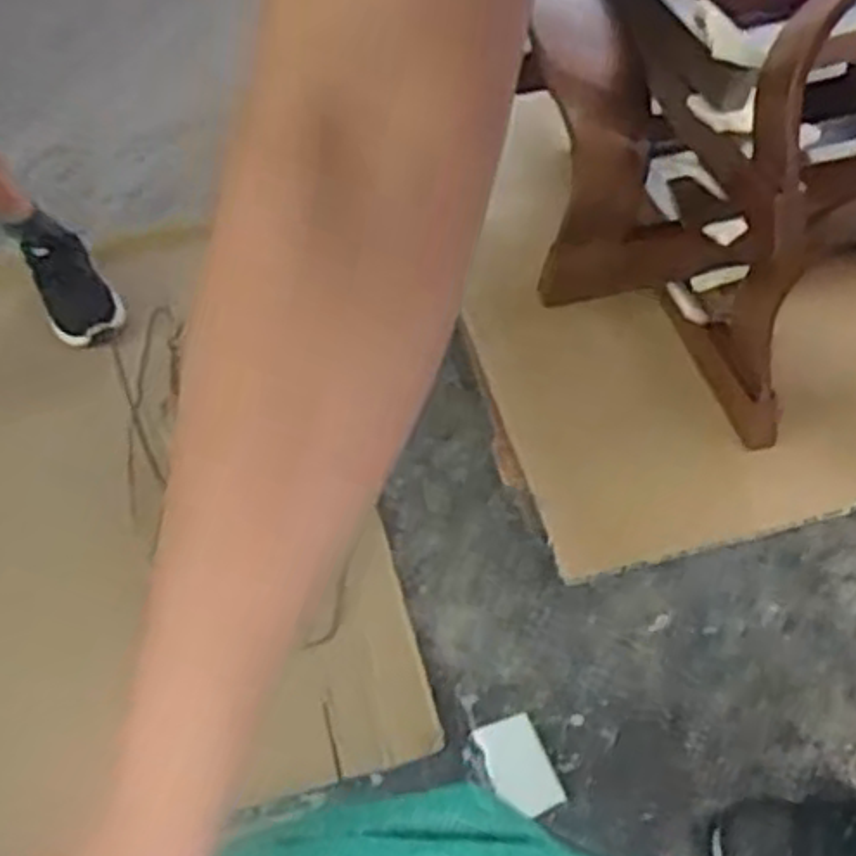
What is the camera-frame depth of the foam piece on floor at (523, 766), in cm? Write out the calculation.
Edges: (494, 721), (541, 817)
Actual size across the line of sight ~ 11.0 cm
Size in pixels = sqrt((541 - 494)**2 + (817 - 721)**2) = 107 px
Focal length ~ 1000 px
Depth = focal length * actual size / size in pixels = 1000 * 11.0 / 107 = 102.8 cm
